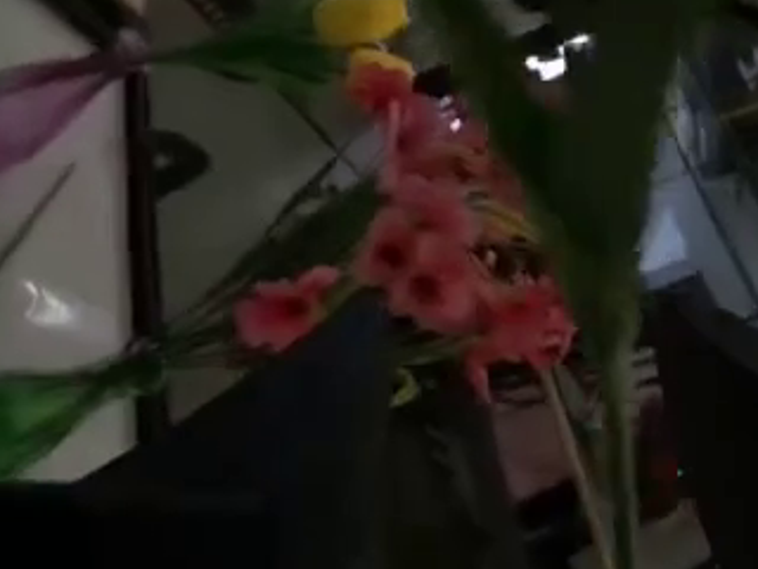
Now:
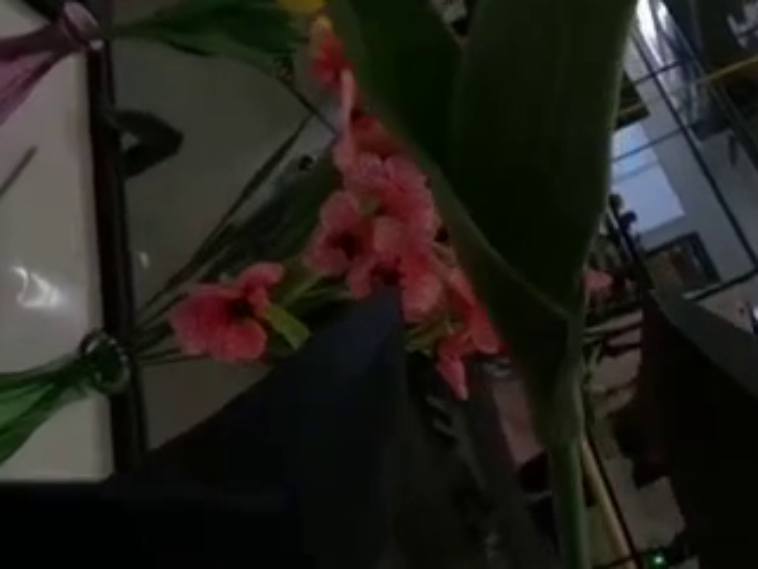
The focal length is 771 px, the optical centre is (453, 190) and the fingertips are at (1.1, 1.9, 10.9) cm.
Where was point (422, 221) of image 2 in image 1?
[460, 236]
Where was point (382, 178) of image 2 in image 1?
[427, 197]
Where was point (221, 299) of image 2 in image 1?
[283, 299]
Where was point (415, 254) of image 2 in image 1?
[453, 266]
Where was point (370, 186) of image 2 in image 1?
[416, 203]
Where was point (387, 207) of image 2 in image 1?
[429, 222]
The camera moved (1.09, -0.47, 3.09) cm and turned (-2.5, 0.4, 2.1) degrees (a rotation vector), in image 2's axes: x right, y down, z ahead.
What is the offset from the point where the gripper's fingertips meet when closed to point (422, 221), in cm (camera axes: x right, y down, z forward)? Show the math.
In image 1: (460, 236)
Lens distortion: small
Without the rotation = (460, 236) rotated by (2.5, -0.4, -2.1) degrees = (456, 202)
Shift in x = 456 - 422 = 34 px
Pixels from centre = 456 - 453 = 3 px
Depth = (focal length · move right - pixels from centre · move ahead) / shift = (771 · 1.09 - 3 · 3.09) / 34 = (840.39 - 9.27) / 34 = 831.12 / 34 = 24.4 cm
Right of the camera = (x - centre x) · depth / focal length = (422 - 453) · 24.4 / 771 = -1.0 cm
Down from the camera = (y - centre y) · depth / focal length = (221 - 190) · 24.4 / 771 = 1.0 cm
Offset = (right, down, depth) - fingertips = (-1.0, 1.0, 24.4) - (1.1, 1.9, 10.9) = (-2.1, -0.9, 13.5) cm
Is that point where the fingertips would close? no
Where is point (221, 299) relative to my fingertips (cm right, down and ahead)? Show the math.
In image 1: (283, 299)
Lens distortion: small
Without the rotation = (283, 299) rotated by (2.5, -0.4, -2.1) degrees = (282, 271)
Shift in x = 282 - 221 = 61 px
Pixels from centre = 282 - 453 = -171 px
Depth = (focal length · move right - pixels from centre · move ahead) / shift = (771 · 1.09 - (-171) · 3.09) / 61 = (840.39 - (-528.39)) / 61 = 1368.78 / 61 = 22.4 cm
Right of the camera = (x - centre x) · depth / focal length = (221 - 453) · 22.4 / 771 = -6.7 cm
Down from the camera = (y - centre y) · depth / focal length = (299 - 190) · 22.4 / 771 = 3.2 cm
Offset = (right, down, depth) - fingertips = (-6.7, 3.2, 22.4) - (1.1, 1.9, 10.9) = (-7.8, 1.3, 11.5) cm
Is that point where the fingertips would close? no
